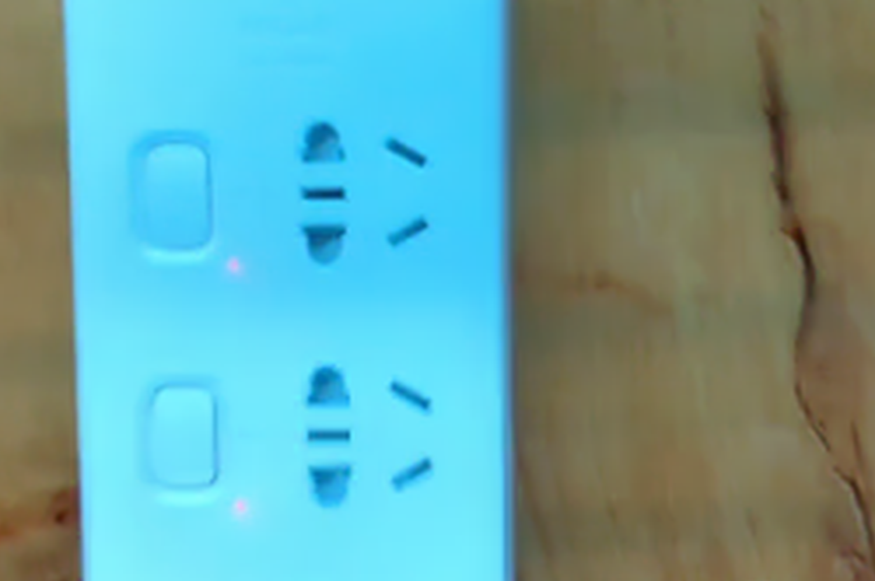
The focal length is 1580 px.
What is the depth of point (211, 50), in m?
0.266
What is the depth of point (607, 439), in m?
0.301
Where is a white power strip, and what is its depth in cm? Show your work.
Position in the image: (288, 26)
Edge pixels: (73, 274), (504, 269)
Apparent size = √((504 − 73)² + (274 − 269)²) = 431 px
Actual size ≈ 7.4 cm
Distance = focal length × actual size ÷ apparent size = 1580 × 7.4 ÷ 431 = 27.1 cm
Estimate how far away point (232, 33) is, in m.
0.266
